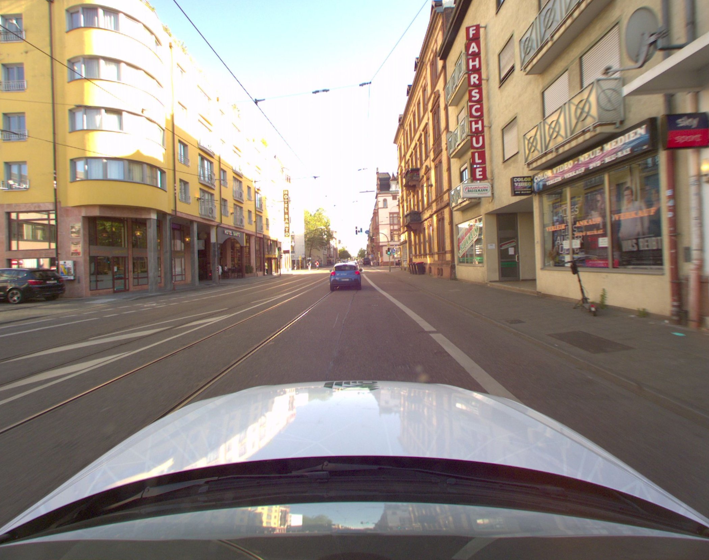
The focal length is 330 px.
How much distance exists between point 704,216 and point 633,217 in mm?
1958

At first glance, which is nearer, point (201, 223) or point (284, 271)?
point (201, 223)

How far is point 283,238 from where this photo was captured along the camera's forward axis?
171 ft

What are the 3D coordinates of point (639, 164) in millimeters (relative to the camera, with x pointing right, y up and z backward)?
(6199, 2486, -7120)

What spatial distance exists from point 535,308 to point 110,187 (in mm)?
20721

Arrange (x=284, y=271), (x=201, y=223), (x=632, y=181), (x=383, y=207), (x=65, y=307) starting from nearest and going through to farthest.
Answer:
(x=632, y=181) < (x=65, y=307) < (x=201, y=223) < (x=284, y=271) < (x=383, y=207)

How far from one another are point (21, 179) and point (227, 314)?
17.6 metres

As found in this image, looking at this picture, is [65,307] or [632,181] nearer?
[632,181]

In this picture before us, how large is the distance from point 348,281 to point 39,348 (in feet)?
39.2

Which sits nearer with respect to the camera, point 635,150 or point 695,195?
point 695,195

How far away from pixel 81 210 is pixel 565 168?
73.5 feet

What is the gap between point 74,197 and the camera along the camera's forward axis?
17.2 metres

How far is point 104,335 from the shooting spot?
26.5 ft

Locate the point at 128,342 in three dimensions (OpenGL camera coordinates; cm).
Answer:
(-493, -133, -711)

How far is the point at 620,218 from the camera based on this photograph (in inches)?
284

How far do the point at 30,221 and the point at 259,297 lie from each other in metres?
15.8

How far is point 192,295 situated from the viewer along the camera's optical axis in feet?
62.4

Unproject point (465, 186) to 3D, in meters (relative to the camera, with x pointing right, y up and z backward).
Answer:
(4.58, 3.83, -13.45)

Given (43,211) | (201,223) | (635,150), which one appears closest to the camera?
(635,150)

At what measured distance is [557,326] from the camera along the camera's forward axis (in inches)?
267

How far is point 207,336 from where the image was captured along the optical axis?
716 centimetres

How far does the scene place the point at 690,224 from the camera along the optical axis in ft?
18.2

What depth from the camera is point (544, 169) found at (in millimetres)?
9414
